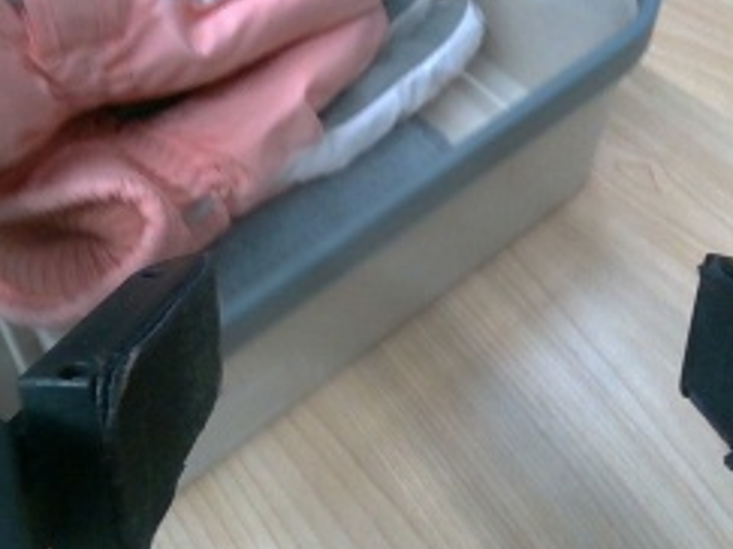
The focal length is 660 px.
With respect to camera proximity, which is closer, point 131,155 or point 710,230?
point 131,155

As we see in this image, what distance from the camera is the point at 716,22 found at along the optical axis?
0.292 metres

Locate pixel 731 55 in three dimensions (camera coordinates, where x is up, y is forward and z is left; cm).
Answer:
(9.7, 28.1, -16.1)

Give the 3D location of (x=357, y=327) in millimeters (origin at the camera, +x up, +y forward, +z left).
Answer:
(-17, 214, 3)

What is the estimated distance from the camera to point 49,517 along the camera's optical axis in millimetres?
68

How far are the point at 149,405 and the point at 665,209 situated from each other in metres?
0.229

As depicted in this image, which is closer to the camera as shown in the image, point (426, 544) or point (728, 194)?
point (426, 544)

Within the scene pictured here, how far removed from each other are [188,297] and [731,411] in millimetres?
73

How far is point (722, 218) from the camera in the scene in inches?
9.63

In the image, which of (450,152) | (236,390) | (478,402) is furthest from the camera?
(478,402)

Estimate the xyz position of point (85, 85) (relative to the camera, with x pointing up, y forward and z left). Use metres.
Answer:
(0.051, 0.178, 0.075)

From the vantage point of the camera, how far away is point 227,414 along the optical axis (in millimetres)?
200

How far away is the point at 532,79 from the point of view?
10.76 inches

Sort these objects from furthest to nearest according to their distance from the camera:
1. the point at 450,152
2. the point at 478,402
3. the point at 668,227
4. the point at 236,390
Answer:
the point at 668,227 > the point at 478,402 > the point at 236,390 > the point at 450,152

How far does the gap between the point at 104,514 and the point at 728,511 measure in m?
0.195

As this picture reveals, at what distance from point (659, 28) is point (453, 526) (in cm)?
23.8

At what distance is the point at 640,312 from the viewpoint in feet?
0.761

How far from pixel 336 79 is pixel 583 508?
162mm

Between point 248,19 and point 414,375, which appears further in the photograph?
point 414,375

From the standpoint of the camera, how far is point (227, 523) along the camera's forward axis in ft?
0.720

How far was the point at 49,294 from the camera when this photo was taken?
0.193m

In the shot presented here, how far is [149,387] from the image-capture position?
0.243 feet

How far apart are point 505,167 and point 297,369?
89mm
